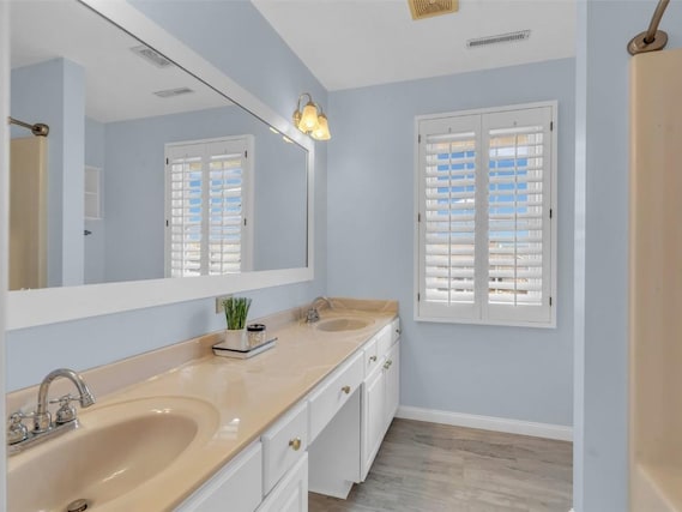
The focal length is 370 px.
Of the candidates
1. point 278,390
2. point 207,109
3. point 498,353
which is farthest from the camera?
point 498,353

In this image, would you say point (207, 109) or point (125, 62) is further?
point (207, 109)

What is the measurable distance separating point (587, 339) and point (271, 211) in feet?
5.42

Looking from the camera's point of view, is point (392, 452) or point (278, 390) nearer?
point (278, 390)

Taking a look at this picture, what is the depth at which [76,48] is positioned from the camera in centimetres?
113

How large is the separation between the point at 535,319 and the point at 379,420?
1.24 m

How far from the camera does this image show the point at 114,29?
47.8 inches

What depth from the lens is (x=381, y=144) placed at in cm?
283

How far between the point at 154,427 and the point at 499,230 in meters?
2.27

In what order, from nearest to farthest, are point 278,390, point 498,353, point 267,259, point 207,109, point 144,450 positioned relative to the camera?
point 144,450
point 278,390
point 207,109
point 267,259
point 498,353

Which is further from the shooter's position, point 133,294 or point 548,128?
point 548,128

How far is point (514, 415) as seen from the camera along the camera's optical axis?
2.55 m

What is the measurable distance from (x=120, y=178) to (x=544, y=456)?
8.88ft

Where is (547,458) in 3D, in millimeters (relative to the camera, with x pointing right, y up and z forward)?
(1274, -1249, 2229)

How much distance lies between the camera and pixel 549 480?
79.7 inches

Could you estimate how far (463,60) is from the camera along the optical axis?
2.48 m

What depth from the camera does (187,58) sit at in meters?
1.50

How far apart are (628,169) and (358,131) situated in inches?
81.8

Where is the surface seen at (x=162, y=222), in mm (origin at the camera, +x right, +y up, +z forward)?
(-688, 130, 1463)

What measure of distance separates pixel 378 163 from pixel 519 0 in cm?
130

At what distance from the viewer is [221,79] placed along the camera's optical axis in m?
1.70

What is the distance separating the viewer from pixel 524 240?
2.45m

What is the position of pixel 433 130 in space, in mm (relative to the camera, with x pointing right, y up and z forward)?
(680, 921, 2681)
